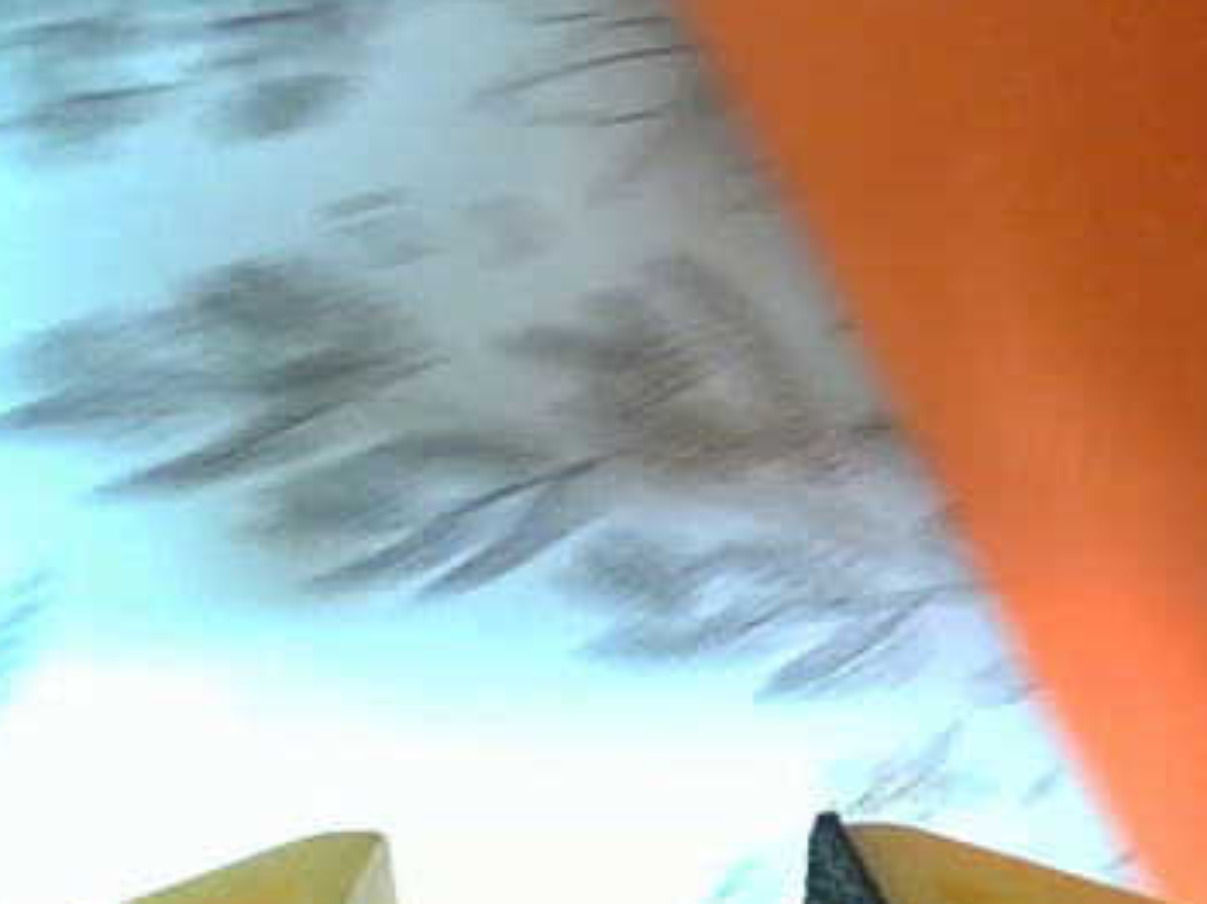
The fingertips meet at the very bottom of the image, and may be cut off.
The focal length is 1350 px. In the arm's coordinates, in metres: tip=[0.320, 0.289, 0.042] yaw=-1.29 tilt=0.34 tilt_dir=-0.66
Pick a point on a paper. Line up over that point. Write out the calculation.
Paper: pixel (1105, 170)
Going straight down, the gripper lands at: (516, 686)
Gap right in the image ≈ 0.050 m
Gap up in the image ≈ 0.046 m
Image right, in the arm's axes = (cos(yaw), sin(yaw)) = (cos(-1.29), sin(-1.29)) = (0.277, -0.961)
Image up, in the arm's axes = (-sin(yaw), cos(yaw)) = (0.961, 0.277)
Move = gap right * image right + gap up * image up = 0.050 * (0.277, -0.961) + 0.046 * (0.961, 0.277) = (0.058, -0.035) m
Target = tip + move = (0.320, 0.289) + (0.058, -0.035) = (0.378, 0.254) m
Length of the move = sqrt(0.058^2 + (-0.035)^2) = 0.068 m
Lined up before the move (within 0.02 m)? 0.068 >= 0.02, so no
